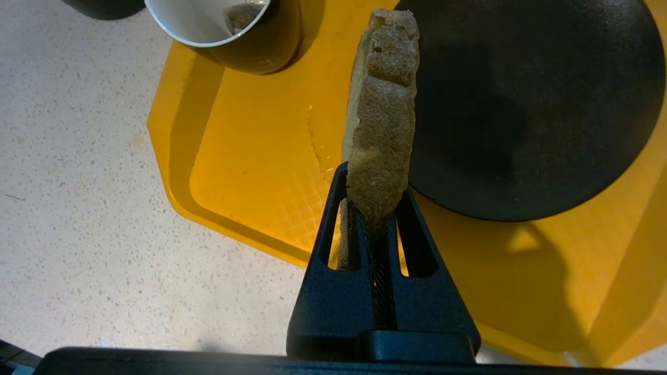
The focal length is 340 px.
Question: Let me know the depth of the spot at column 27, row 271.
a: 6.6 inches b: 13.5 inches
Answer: b

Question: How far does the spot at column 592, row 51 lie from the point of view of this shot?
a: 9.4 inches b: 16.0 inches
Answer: a

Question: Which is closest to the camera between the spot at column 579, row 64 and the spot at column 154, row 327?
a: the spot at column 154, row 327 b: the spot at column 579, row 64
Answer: b

